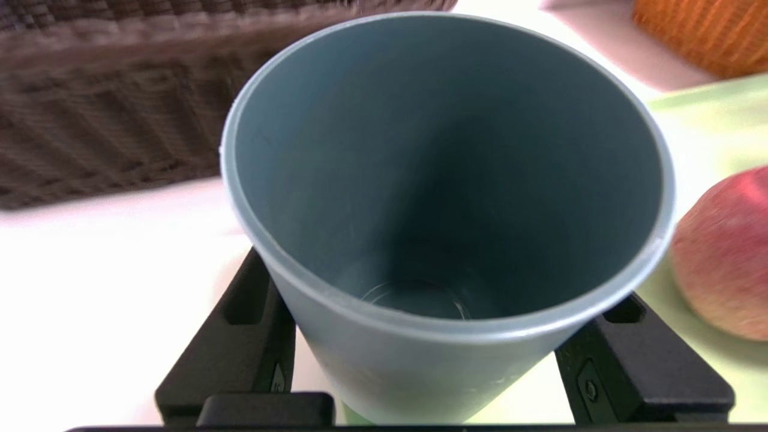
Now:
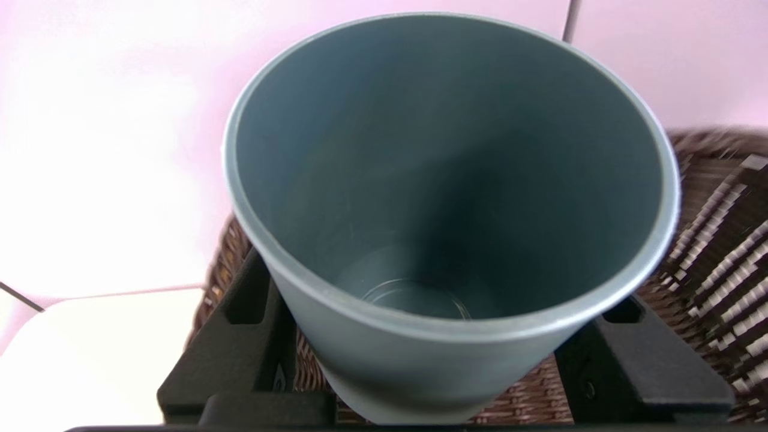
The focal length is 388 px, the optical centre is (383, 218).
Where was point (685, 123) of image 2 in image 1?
out of view
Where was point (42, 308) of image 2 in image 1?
out of view
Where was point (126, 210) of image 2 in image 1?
out of view
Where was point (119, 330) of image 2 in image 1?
out of view
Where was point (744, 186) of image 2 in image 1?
out of view
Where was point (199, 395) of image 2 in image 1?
on the gripper
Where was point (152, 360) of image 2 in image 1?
out of view
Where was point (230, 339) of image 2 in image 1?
on the gripper
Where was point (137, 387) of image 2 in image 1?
out of view
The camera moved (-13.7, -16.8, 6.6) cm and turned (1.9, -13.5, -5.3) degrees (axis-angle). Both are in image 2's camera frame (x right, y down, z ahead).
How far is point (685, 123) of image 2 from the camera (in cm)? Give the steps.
Match in image 1: out of view, so can't triangulate
Estimated depth: about 21.7 cm
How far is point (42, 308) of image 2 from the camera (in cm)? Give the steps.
Match in image 1: out of view, so can't triangulate
Estimated depth: about 33.2 cm
